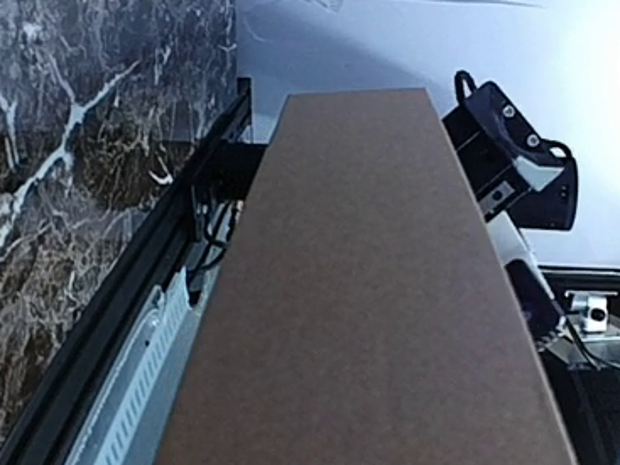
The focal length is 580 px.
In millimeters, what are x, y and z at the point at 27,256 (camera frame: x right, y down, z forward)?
(-142, 12, 269)

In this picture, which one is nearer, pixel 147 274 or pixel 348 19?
pixel 147 274

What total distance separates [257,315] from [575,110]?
0.795 metres

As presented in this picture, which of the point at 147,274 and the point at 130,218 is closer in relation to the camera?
the point at 130,218

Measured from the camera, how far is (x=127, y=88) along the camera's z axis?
0.379 meters

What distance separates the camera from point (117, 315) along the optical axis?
385mm

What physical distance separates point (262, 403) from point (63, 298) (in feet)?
0.884

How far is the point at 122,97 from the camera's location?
37.3 centimetres

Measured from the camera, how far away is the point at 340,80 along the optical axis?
77.6 cm

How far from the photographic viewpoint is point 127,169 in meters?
0.391

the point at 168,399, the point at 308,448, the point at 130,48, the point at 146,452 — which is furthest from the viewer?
the point at 168,399

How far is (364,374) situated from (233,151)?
544 mm

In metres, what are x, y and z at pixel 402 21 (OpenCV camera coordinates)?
(0.121, -0.280, 0.727)

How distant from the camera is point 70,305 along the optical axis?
0.317m

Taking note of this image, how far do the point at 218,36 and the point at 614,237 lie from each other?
2.225 feet

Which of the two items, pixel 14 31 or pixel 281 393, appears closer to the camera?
pixel 281 393

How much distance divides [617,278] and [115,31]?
0.854 meters

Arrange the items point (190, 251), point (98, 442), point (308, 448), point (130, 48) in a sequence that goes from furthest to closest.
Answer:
1. point (190, 251)
2. point (130, 48)
3. point (98, 442)
4. point (308, 448)

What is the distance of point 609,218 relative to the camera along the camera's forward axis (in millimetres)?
834

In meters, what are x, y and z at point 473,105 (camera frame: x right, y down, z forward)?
(0.090, -0.070, 0.307)

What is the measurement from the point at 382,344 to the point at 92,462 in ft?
1.055

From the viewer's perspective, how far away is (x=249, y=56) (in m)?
0.769

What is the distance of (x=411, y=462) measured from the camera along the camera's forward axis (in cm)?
6.3
